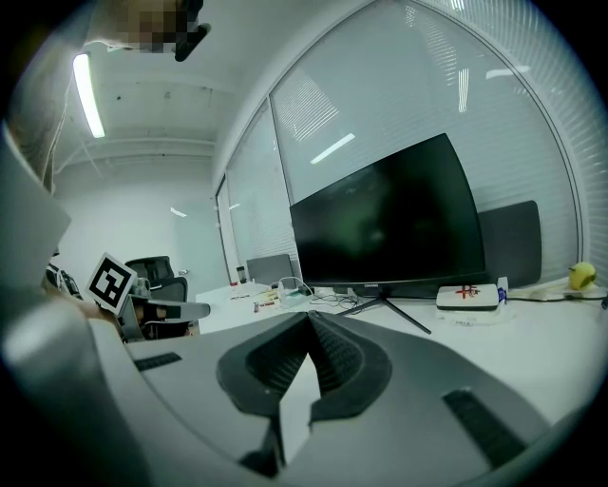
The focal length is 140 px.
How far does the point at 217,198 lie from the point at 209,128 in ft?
4.997

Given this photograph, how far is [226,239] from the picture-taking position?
224.9 cm

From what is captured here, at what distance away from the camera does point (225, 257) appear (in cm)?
253.5

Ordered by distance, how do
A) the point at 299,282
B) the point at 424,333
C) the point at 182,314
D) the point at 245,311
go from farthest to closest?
the point at 299,282, the point at 245,311, the point at 424,333, the point at 182,314

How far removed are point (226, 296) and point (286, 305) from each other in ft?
2.425

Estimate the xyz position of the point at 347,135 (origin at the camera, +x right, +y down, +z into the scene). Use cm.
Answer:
(18.3, -48.2, 55.2)

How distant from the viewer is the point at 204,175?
2552 millimetres

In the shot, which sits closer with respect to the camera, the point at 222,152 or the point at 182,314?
the point at 182,314

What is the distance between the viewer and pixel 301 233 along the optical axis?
1.972ft

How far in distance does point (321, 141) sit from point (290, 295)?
816 millimetres

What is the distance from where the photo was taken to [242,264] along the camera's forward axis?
1.667 m

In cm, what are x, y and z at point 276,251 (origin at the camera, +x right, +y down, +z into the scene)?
(-22.3, 7.4, 105.5)

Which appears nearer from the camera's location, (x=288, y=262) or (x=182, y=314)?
(x=182, y=314)

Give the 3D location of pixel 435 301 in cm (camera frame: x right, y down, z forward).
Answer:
(40.4, 18.9, 34.0)

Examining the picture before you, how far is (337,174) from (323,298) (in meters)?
0.590

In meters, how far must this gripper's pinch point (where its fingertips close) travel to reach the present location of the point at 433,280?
0.375

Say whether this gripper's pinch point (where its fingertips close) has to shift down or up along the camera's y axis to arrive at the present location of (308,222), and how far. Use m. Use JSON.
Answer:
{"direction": "up", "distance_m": 0.131}

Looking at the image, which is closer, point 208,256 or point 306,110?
point 306,110

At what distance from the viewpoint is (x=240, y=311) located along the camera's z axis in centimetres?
69.2

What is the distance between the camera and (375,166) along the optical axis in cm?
36.6

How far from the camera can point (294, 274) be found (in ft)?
3.065

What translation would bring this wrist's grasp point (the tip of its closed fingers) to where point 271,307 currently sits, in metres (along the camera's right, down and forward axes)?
(-0.174, 0.284, 0.577)

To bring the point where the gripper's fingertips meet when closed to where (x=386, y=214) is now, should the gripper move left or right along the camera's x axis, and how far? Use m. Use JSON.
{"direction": "right", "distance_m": 0.226}

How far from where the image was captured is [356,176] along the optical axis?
1.352ft

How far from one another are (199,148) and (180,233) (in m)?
1.913

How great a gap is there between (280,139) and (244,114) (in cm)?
99.4

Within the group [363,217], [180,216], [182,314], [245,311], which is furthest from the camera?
[180,216]
